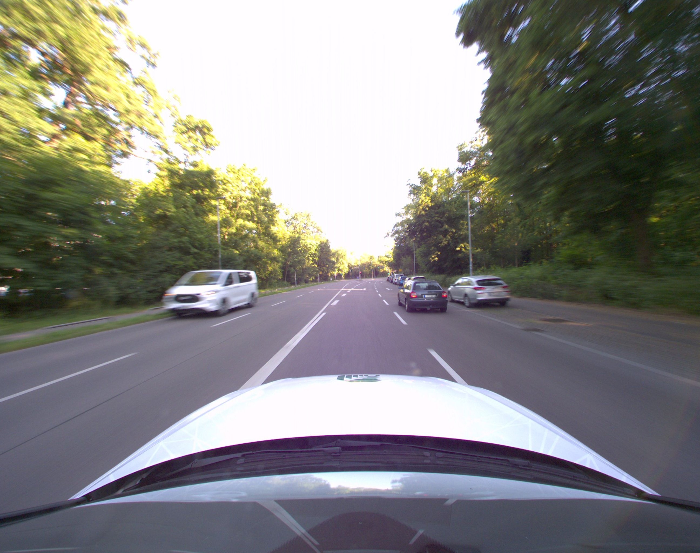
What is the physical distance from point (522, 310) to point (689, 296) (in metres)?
4.32

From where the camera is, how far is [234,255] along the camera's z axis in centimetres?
2256

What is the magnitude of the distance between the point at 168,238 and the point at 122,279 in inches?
158

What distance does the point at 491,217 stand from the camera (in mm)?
48160

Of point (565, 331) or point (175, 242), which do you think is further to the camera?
point (175, 242)

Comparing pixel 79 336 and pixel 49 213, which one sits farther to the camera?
pixel 49 213

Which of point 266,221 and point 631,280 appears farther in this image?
point 266,221

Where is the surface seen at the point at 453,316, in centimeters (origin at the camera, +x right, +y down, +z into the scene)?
(372, 152, 984)

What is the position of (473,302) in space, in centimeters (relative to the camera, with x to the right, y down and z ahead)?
(535, 122, 1187)

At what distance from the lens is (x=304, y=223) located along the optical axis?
241 ft

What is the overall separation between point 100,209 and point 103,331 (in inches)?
283

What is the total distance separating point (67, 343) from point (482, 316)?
1210 centimetres

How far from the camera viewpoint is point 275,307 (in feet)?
42.7

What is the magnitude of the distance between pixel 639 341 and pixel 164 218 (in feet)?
75.2

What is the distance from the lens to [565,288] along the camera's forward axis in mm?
12759

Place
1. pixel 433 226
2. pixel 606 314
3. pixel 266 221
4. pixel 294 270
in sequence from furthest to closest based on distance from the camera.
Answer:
pixel 294 270, pixel 266 221, pixel 433 226, pixel 606 314

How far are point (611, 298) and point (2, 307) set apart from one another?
82.1 ft

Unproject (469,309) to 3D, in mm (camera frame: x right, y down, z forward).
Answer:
(5047, 1512, 11576)

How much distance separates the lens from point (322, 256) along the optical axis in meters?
79.5

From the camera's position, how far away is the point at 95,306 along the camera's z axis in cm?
1286

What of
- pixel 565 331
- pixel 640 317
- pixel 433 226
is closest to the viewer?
pixel 565 331

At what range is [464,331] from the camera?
7014 millimetres

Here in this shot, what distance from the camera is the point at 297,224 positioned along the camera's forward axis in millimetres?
69121
